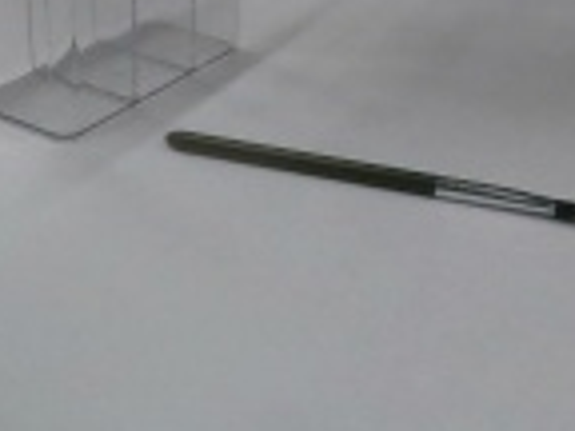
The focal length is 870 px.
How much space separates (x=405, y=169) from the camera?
31.9 cm

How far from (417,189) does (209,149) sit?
77 mm

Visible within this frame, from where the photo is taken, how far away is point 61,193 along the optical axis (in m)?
0.295

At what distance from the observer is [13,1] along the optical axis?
0.308 metres

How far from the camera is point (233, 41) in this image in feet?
1.348

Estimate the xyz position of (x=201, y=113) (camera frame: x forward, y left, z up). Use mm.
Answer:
(357, 36, 42)

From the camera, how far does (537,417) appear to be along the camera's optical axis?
0.747 ft

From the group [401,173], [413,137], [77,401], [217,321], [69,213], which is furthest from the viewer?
[413,137]

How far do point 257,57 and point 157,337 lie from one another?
0.677 ft

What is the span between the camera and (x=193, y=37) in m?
0.377

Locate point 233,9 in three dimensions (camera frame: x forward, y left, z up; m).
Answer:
(0.399, 0.026, 0.096)

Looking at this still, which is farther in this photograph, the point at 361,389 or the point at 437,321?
the point at 437,321

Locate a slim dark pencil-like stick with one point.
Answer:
(373, 181)

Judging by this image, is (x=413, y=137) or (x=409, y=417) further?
(x=413, y=137)

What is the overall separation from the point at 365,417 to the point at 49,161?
0.158 m

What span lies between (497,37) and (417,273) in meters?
0.222

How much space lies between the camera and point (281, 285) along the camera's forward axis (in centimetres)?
26.3

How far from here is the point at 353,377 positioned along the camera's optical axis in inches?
9.14
